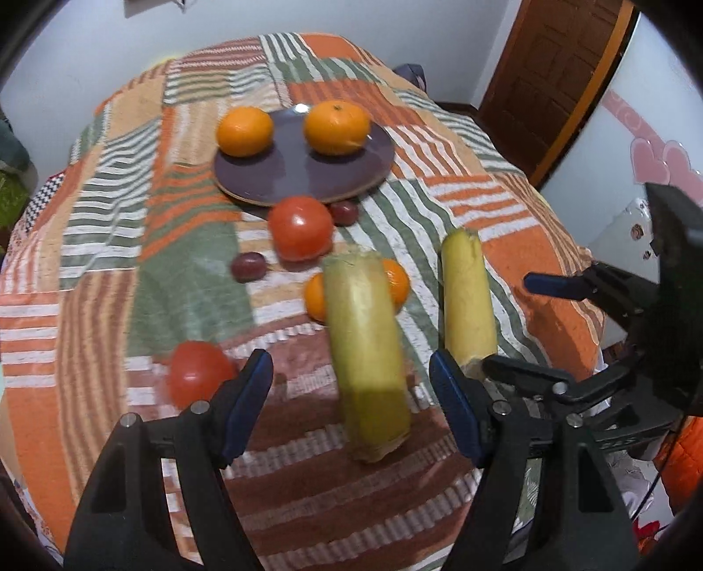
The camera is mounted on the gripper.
[request] What distance separates point (157, 462) from the camera?
[reply] 53 millimetres
[request] How far off is the purple plate from whoever took this picture?
[reply] 247 millimetres
[request] Do you see a tomato anywhere? Return a boolean.
[reply] true
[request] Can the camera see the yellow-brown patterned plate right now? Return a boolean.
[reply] false
[request] How far away from the viewer does point (475, 338) sit?
[reply] 149 millimetres
